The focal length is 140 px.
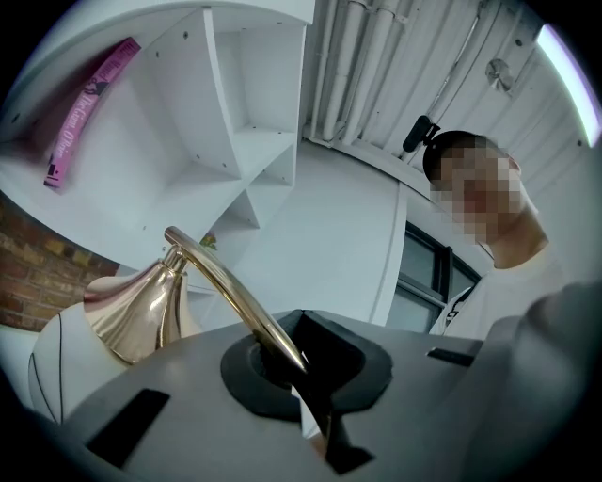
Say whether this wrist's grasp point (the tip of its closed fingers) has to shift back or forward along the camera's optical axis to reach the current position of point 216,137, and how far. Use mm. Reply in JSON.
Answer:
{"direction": "forward", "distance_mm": 152}

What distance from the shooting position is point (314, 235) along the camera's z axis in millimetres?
875

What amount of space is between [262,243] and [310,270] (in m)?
0.320

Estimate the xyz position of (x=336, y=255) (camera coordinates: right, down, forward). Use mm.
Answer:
(204, 86, 838)

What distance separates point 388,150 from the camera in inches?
46.68

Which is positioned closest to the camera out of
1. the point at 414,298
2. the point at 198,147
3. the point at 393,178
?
the point at 198,147

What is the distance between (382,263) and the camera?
0.852 m

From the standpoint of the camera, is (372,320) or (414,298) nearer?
(372,320)

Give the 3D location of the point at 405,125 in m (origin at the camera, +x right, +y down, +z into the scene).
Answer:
(0.936, -1.049, 0.898)

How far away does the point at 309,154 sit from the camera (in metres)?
1.213

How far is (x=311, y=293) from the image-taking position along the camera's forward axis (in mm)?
738

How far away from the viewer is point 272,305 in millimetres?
690

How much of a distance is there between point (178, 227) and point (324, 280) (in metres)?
0.697

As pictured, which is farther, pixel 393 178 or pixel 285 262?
pixel 393 178

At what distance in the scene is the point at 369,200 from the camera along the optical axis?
3.473 feet

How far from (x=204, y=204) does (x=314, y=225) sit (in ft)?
2.186

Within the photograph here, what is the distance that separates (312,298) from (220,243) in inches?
21.15

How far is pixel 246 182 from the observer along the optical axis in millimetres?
390

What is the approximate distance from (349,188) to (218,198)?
1004 mm

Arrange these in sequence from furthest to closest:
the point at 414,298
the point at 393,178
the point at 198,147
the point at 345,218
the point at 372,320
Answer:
the point at 393,178
the point at 414,298
the point at 345,218
the point at 372,320
the point at 198,147

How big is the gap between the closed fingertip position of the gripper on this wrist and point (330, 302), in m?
0.695

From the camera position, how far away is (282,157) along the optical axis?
0.609 metres

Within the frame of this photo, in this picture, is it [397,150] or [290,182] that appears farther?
[397,150]

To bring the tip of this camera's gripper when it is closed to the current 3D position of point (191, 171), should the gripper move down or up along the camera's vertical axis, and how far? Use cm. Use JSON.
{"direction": "up", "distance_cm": 28.3}

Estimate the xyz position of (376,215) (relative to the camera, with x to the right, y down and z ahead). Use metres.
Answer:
(0.569, -0.201, 1.006)

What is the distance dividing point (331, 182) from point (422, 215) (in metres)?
1.051

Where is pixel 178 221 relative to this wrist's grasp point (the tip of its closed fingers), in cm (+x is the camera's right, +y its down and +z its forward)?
(-33.9, -10.6, 19.6)
